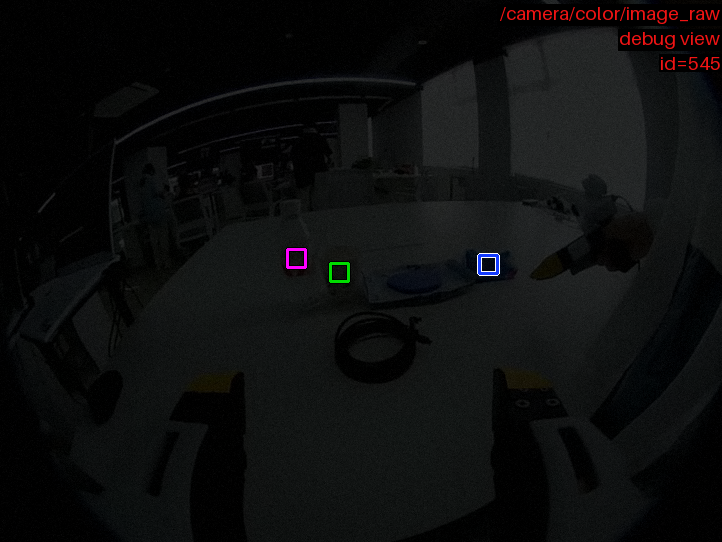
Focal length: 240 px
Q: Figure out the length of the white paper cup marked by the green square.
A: That's around 96 mm.
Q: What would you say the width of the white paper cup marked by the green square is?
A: Best guess: 56 mm.
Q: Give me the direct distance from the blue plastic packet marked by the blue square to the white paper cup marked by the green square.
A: Roughly 326 mm.
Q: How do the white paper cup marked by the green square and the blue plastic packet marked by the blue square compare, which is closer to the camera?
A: Going with the white paper cup.
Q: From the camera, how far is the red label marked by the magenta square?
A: Close to 345 mm.
